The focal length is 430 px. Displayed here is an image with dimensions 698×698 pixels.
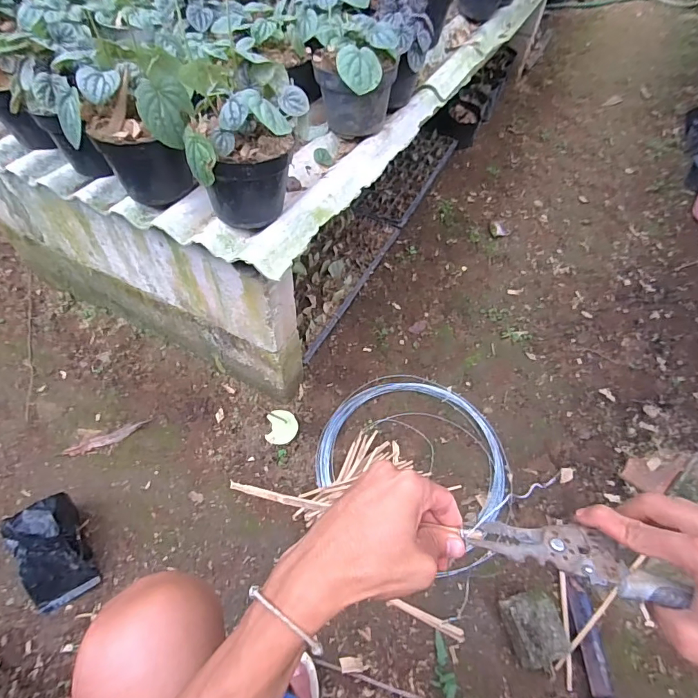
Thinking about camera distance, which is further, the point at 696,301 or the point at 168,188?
the point at 696,301

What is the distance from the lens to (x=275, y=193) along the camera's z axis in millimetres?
543

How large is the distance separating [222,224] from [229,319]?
0.230 meters

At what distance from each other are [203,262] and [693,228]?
1.464 m

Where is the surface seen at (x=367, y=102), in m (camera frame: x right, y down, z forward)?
(0.028, -0.383, 0.666)

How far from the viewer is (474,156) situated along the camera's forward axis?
153.7 cm

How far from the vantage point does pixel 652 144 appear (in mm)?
1667

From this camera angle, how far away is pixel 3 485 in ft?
2.673

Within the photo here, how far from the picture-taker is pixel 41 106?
1.774 feet

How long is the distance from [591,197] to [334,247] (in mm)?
918

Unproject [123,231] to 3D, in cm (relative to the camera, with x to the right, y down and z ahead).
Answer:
(-38.1, -19.9, 72.3)

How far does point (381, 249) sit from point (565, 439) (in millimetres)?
651

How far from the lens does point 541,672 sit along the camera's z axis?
0.660 m

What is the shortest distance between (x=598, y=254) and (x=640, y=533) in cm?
113.9

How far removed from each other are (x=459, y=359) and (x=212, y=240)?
0.643 meters

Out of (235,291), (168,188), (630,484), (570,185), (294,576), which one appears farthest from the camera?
(570,185)

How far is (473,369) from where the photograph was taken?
3.230 ft

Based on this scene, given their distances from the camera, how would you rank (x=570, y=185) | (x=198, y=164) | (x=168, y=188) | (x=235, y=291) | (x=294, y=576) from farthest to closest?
(x=570, y=185)
(x=235, y=291)
(x=168, y=188)
(x=198, y=164)
(x=294, y=576)

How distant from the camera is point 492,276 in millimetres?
1175

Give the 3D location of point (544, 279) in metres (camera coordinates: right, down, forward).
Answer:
(0.539, -0.191, 1.179)

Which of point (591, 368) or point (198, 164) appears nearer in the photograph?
point (198, 164)

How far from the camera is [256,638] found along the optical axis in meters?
0.262
